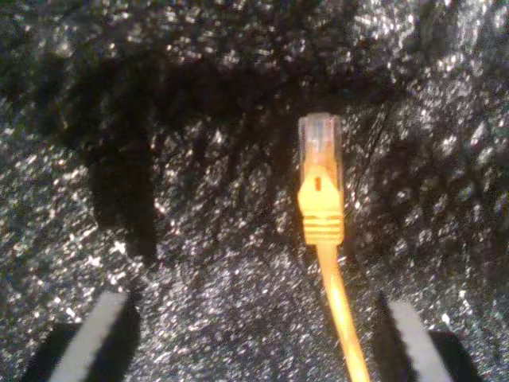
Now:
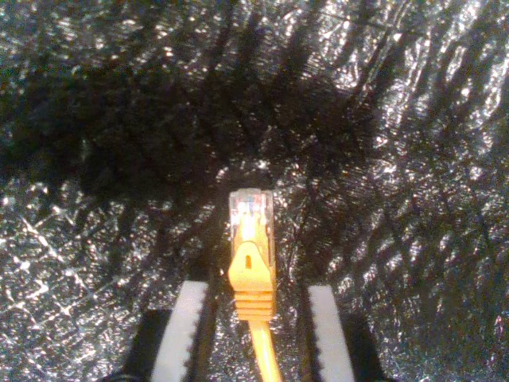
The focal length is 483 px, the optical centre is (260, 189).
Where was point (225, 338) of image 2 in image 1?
[292, 267]
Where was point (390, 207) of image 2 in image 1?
[464, 133]
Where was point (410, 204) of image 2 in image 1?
[485, 130]
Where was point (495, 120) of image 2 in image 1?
out of view
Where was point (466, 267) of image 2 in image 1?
out of view
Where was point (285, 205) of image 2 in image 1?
[354, 132]
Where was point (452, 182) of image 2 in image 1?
out of view
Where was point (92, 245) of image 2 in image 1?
[169, 169]
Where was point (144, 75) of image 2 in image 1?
out of view
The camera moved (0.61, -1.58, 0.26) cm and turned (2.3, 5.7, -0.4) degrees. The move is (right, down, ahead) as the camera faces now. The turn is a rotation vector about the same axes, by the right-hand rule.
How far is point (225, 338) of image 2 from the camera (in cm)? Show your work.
Match in image 1: (292, 267)
Lens distortion: small
With the camera's turn undone = (292, 267) rotated by (-2.3, -5.7, 0.4) degrees = (243, 287)
Shift in y = 287 − 338 = -51 px
Pixels from centre = 287 − 189 = 98 px
Depth = (focal length × move down − pixels from centre × move ahead) ÷ shift = (483 × (-1.58) − 98 × 0.26) ÷ (-51) = (-763.14 − 25.48) ÷ (-51) = -788.62 ÷ (-51) = 15.5 cm
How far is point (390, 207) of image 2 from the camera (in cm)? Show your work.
Match in image 1: (464, 133)
Lens distortion: small
With the camera's turn undone = (464, 133) rotated by (-2.3, -5.7, 0.4) degrees = (409, 155)
Shift in y = 155 − 207 = -52 px
Pixels from centre = 155 − 189 = -34 px
Depth = (focal length × move down − pixels from centre × move ahead) ÷ shift = (483 × (-1.58) − (-34) × 0.26) ÷ (-52) = (-763.14 − (-8.84)) ÷ (-52) = -754.3 ÷ (-52) = 14.5 cm
